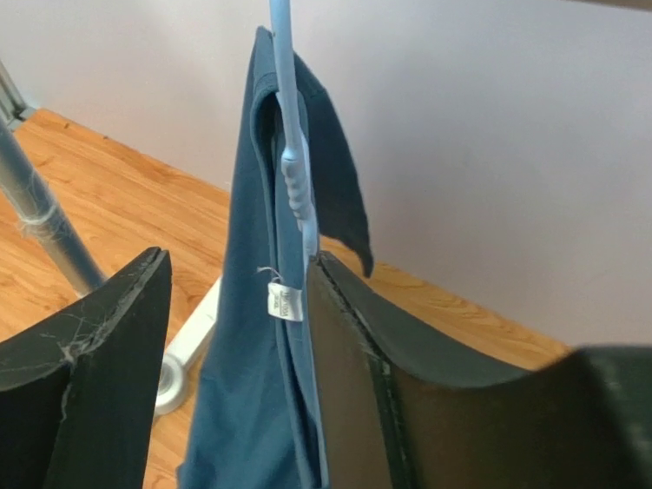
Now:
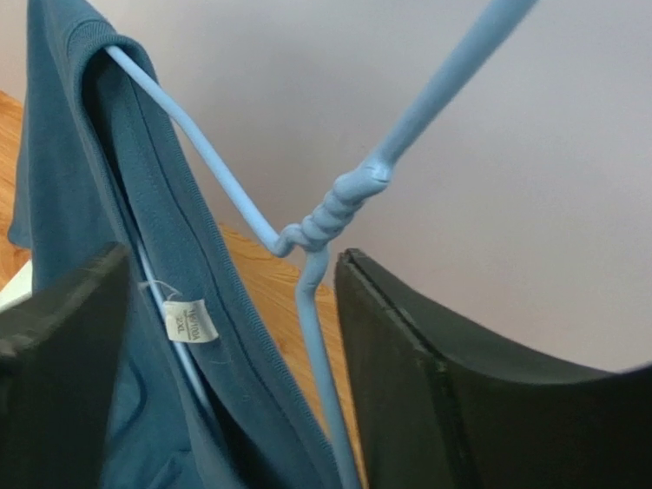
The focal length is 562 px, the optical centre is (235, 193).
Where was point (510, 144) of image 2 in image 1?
[632, 135]
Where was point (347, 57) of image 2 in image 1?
[450, 81]
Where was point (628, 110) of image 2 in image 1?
out of view
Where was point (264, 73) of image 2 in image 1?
[379, 109]
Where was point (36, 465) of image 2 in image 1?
on the gripper
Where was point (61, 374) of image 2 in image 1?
on the gripper
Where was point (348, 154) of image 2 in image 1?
[473, 171]
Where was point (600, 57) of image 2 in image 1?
out of view
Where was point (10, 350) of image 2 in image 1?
on the gripper
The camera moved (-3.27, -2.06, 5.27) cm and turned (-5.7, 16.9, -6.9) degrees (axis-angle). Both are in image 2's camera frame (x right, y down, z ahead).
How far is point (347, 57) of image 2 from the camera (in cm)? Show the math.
Match in image 1: (450, 81)
Lens distortion: small
Corrected for the turn = (450, 81) rotated by (5.7, -16.9, 6.9) degrees = (292, 47)
Disparity in x = 292 − 347 = -55 px
Pixels from centre = 292 − 235 = 57 px
Depth = (focal length × move right − pixels from centre × move ahead) ÷ disparity = (562 × (-3.27) − 57 × 5.27) ÷ (-55) = (-1837.74 − 300.39) ÷ (-55) = -2138.13 ÷ (-55) = 38.9 cm
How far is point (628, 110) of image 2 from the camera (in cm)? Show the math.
Match in image 1: out of view, so can't triangulate
Depth ≈ 31.7 cm
